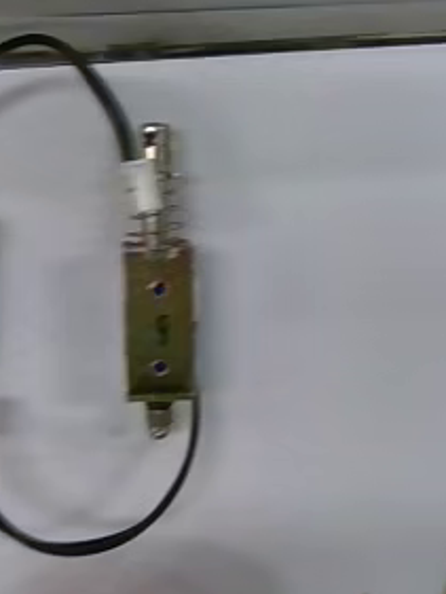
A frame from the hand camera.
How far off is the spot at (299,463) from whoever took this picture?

0.182 m

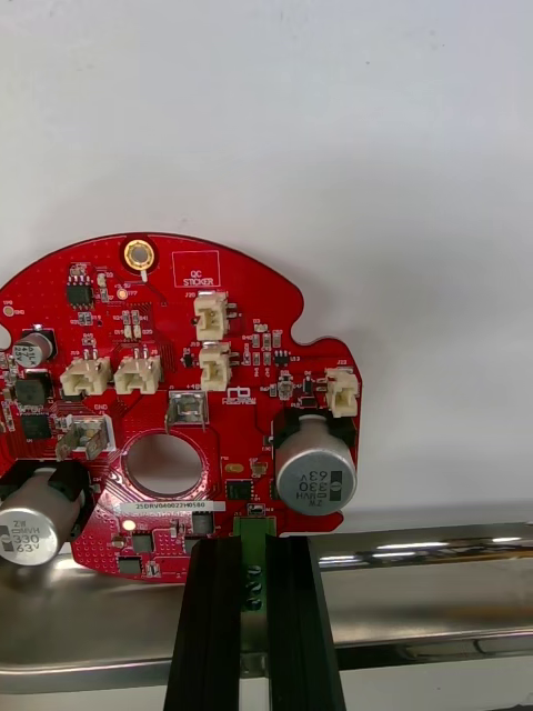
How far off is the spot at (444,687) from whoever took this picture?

0.190 m

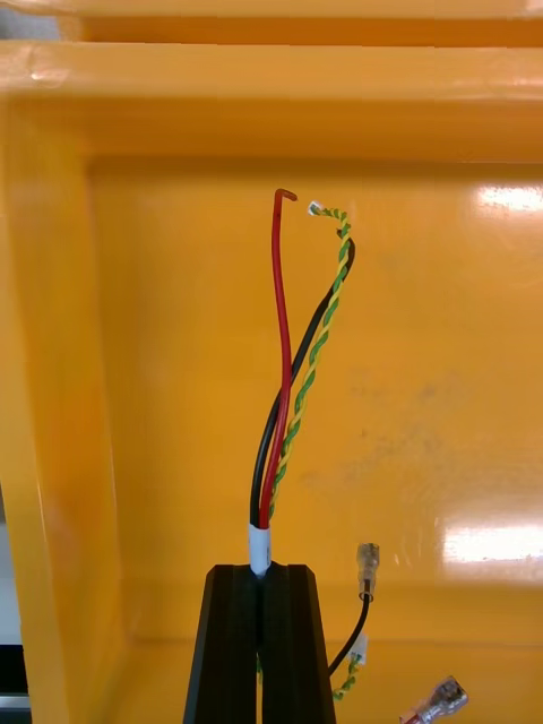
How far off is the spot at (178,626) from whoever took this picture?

0.262 m

